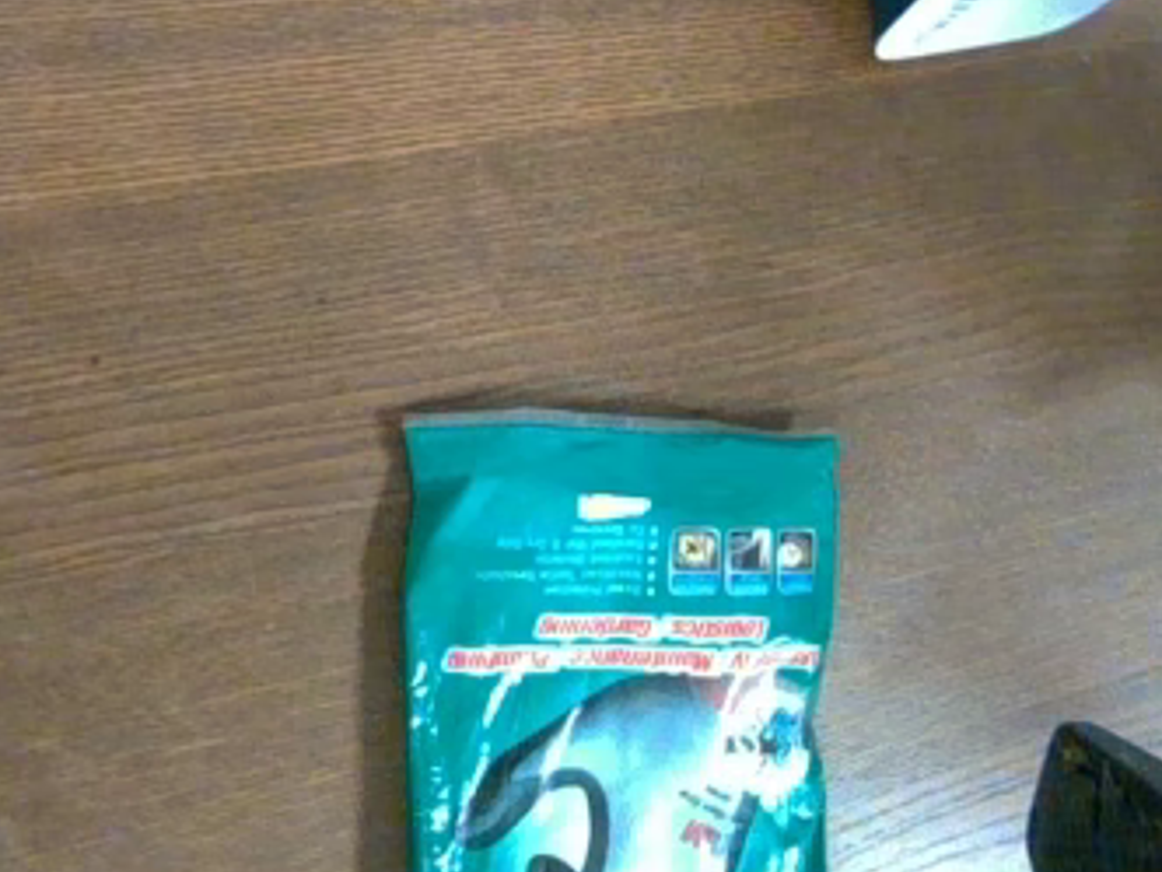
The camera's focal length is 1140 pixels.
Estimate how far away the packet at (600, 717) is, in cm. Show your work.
Real span: about 12.4 cm
Edge pixels: (411, 717), (810, 717)
Span in pixels = 810 - 411 = 399 px
Distance from the camera = focal length * real span / span in pixels = 1140 * 12.4 / 399 = 35.4 cm
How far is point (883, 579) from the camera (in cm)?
38.0
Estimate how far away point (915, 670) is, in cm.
38.1
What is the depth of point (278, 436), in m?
0.337
